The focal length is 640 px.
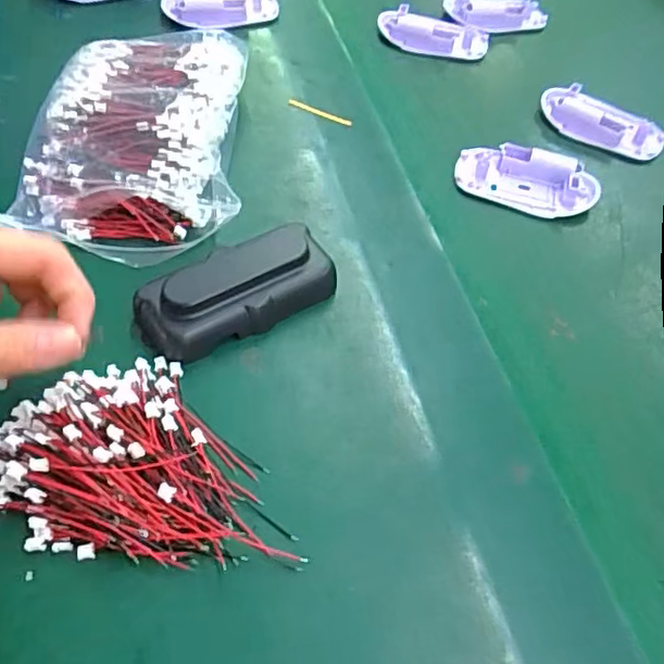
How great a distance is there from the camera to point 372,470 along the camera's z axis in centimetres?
30.5

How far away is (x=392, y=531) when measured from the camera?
286mm

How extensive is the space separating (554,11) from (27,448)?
2.384ft

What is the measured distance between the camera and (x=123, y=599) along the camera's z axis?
26.4cm

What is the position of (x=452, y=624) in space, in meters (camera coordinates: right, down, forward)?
(0.049, 0.119, 0.263)

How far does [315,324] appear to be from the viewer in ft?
1.17

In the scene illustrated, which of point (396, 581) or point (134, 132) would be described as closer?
point (396, 581)

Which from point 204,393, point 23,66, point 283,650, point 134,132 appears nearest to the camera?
point 283,650

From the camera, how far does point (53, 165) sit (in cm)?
38.7

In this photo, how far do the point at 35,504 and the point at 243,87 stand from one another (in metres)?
0.32

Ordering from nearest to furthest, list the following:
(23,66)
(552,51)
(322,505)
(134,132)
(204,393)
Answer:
(322,505), (204,393), (134,132), (23,66), (552,51)

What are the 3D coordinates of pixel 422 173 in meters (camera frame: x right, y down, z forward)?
(0.063, -0.110, 0.446)

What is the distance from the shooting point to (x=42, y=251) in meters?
0.26

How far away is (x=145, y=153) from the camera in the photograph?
1.278ft

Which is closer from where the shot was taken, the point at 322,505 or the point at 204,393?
the point at 322,505

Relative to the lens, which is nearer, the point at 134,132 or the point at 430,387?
the point at 430,387

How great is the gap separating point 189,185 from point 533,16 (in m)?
0.38

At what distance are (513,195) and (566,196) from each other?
3.4 cm

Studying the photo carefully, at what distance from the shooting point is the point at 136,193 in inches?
14.97

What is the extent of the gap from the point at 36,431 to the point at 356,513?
152mm

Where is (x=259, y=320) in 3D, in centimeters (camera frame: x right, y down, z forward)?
(-3.9, -0.6, 34.6)

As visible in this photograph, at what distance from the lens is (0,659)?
250 mm

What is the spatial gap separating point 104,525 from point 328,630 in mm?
103
